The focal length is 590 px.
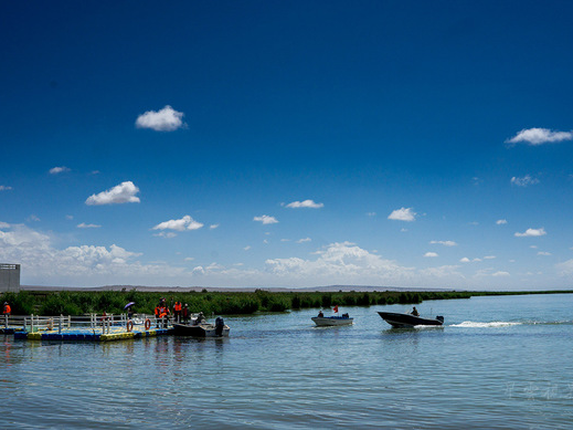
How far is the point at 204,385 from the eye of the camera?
21.9m

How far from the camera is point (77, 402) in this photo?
18.1 m

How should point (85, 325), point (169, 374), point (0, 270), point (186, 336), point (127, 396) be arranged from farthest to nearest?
point (0, 270)
point (85, 325)
point (186, 336)
point (169, 374)
point (127, 396)

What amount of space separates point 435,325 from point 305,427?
1601 inches

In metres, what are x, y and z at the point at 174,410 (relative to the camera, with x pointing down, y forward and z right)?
(5.73, 17.21, -3.27)

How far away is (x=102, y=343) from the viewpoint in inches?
1468

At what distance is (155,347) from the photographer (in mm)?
35508

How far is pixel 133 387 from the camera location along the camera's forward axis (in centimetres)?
2112

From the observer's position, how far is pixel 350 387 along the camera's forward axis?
837 inches

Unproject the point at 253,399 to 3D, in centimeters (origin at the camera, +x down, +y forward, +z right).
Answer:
(594, 1893, -107)

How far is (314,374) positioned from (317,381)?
7.24 ft

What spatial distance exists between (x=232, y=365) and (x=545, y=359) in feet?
52.2

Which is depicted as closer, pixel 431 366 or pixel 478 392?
pixel 478 392

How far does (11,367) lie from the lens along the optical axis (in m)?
26.0

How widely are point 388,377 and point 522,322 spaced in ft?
141

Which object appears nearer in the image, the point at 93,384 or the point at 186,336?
the point at 93,384

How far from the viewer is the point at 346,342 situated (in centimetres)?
4107

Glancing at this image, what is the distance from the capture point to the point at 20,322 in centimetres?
4619

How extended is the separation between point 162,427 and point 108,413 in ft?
7.63

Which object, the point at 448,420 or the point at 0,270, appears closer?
the point at 448,420

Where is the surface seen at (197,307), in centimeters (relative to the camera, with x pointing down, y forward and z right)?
(1206, 7634, -1162)

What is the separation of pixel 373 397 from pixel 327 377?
4.65 metres

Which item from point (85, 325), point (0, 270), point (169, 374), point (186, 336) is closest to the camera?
point (169, 374)
